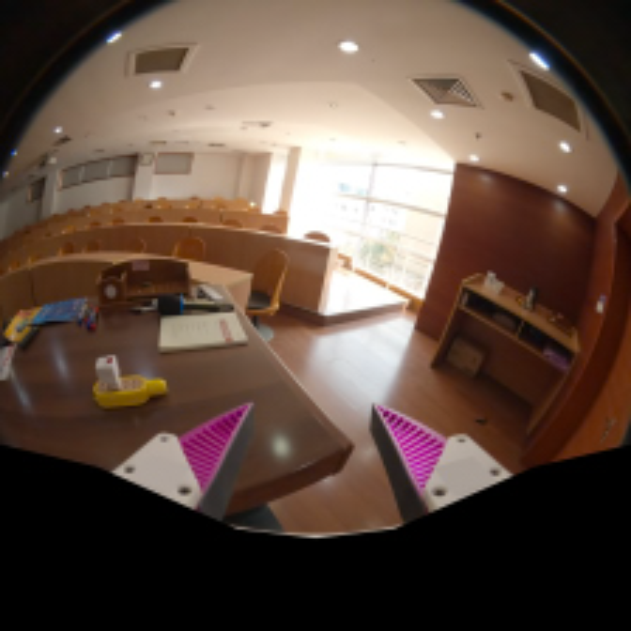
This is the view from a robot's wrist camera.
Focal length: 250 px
does the spot at (449, 350) sit further than 200 centimetres away from the lens yes
What's the depth of the chair @ (269, 288) in this frame? Write numbers in words. two hundred thirty-nine centimetres
camera to the curved counter @ (170, 249) distance pls
Write numbers in words. two hundred sixty-six centimetres
Depth reading at the dark wood desk @ (240, 395)? Write numbers in words. forty-nine centimetres
I'm trying to tell which is farther from the camera, the spot at (373, 316) or the spot at (347, 212). the spot at (347, 212)
Which one is more distant from the lens: the spot at (353, 302) or the spot at (316, 223)? the spot at (316, 223)
